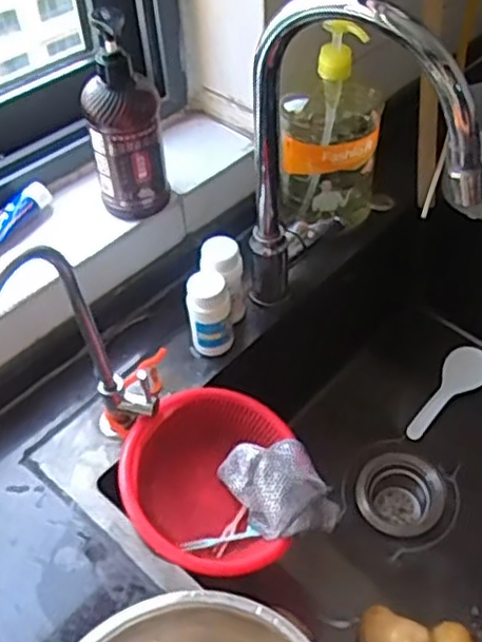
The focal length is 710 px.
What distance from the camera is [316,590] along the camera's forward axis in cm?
126.5

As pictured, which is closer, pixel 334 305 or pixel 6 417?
pixel 6 417

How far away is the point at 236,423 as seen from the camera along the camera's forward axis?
0.721 metres

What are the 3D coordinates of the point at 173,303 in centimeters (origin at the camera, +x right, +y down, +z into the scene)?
(-7.4, -2.2, 80.6)

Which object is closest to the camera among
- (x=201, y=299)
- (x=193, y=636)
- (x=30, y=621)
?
(x=193, y=636)

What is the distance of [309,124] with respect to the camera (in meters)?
0.739

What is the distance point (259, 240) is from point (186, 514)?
27.2cm

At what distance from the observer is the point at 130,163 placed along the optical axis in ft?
2.304

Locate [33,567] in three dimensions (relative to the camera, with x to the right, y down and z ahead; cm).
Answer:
(-16.5, 19.6, 62.4)

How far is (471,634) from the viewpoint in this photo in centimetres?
74.1

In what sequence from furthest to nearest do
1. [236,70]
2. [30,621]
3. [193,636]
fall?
[236,70] > [30,621] > [193,636]

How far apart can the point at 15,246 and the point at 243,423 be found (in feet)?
0.946

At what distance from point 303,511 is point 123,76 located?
434mm

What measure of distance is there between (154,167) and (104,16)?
0.494 ft

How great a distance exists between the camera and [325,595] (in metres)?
1.263

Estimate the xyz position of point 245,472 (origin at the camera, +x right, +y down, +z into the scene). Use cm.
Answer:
(0.6, 13.8, 67.5)

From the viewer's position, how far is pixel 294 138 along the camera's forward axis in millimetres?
760

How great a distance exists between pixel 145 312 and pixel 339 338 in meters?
0.359

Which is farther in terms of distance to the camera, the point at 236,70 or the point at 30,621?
the point at 236,70

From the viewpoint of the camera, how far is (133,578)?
0.611 m

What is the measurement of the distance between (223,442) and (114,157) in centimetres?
29.9

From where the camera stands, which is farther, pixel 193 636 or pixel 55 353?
pixel 55 353

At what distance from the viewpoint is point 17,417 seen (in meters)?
0.719
